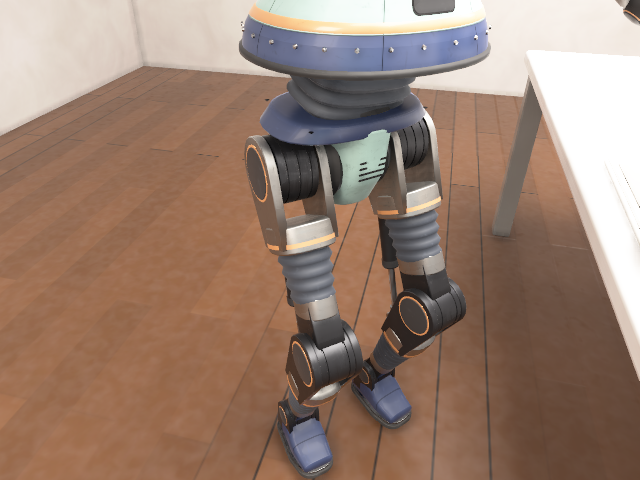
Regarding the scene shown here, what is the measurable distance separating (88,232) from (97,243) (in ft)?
0.350

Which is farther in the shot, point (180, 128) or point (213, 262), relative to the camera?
point (180, 128)

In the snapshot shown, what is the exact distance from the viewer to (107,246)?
6.591ft

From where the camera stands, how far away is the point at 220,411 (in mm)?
1359

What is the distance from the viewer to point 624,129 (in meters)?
1.127

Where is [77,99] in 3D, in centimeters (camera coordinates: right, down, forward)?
(-172.9, -100.2, 351.1)

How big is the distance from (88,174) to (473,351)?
2.067m

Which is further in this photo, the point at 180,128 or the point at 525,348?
the point at 180,128

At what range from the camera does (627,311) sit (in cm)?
63.5

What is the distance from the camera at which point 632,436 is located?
1.306 metres

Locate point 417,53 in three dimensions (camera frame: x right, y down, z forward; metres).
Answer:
(0.127, -0.243, 0.643)

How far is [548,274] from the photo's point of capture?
188.0 centimetres

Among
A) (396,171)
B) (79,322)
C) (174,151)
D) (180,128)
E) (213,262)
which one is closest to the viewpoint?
(396,171)

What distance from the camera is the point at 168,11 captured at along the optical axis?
3.942 metres

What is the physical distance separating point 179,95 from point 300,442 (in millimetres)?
3019

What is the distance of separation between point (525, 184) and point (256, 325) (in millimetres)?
1616

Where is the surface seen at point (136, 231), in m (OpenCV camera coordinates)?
(-0.784, -0.036, 2.103)

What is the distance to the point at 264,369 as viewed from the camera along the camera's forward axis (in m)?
1.484

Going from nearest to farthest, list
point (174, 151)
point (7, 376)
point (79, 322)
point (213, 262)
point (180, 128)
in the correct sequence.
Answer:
point (7, 376) → point (79, 322) → point (213, 262) → point (174, 151) → point (180, 128)

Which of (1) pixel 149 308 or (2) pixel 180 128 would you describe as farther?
(2) pixel 180 128

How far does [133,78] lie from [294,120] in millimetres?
3633

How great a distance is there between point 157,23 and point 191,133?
160.0 centimetres

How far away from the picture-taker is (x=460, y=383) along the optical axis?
1446 millimetres
